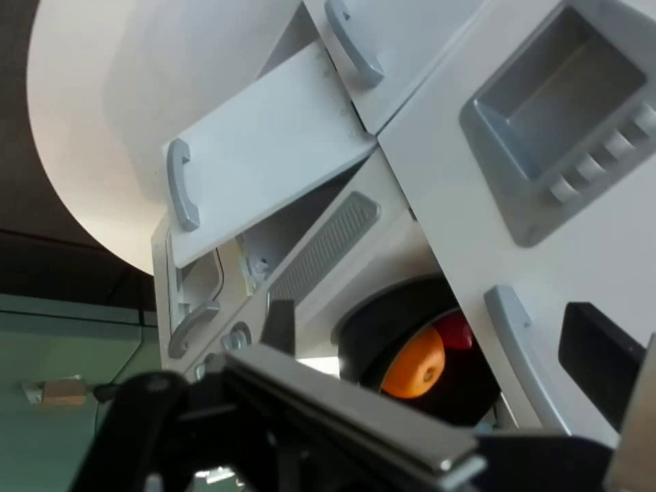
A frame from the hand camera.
the point at (283, 85) vs the point at (436, 143) nearer camera ... point at (436, 143)
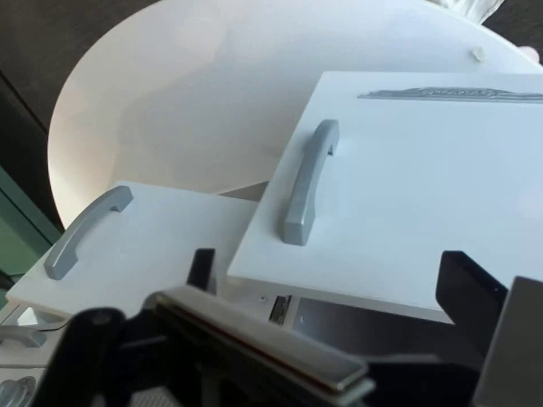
the point at (15, 168) vs the point at (195, 25) nearer camera ... point at (195, 25)
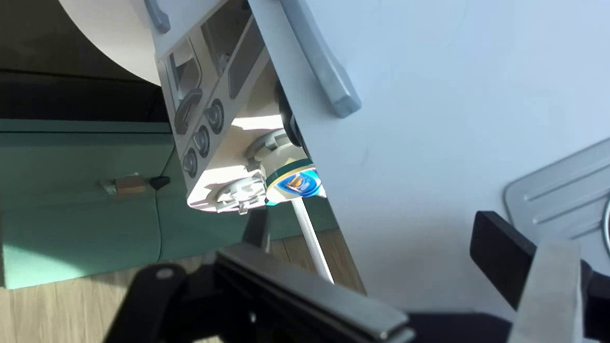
the point at (70, 279) vs the point at (194, 289) nearer camera ... point at (194, 289)
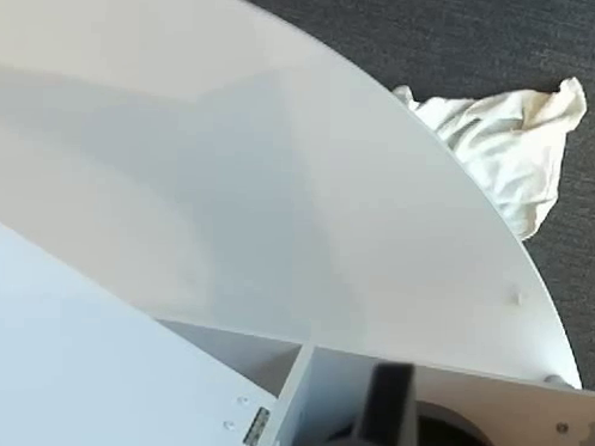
the point at (110, 57) vs the point at (360, 47) nearer camera ... point at (110, 57)
